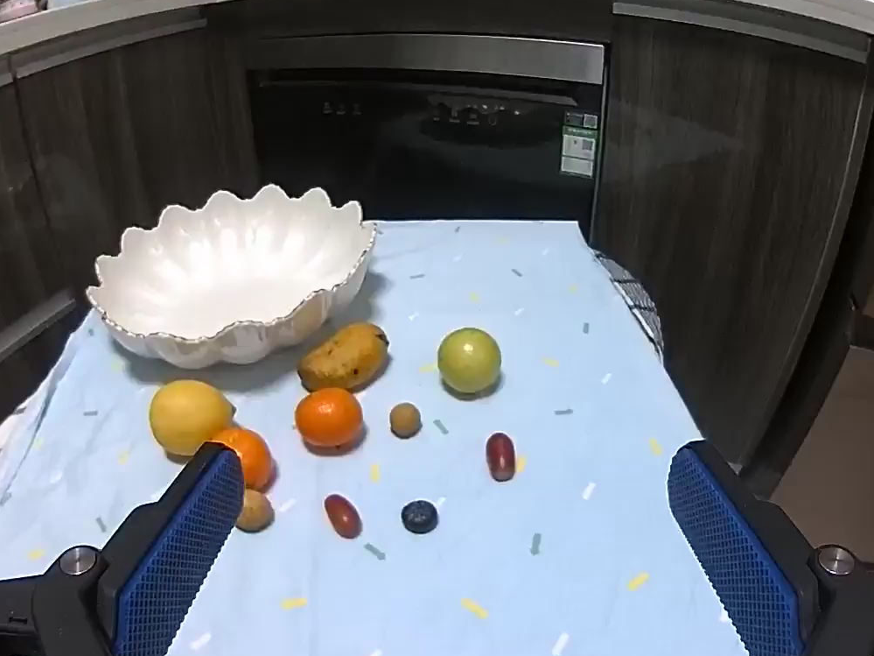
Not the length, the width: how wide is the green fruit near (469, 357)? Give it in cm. Around 5 centimeters
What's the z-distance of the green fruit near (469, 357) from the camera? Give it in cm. Around 39 centimeters
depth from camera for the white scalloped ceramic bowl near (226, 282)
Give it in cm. Around 54 centimeters
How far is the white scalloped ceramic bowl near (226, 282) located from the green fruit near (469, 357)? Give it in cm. Around 30 centimeters
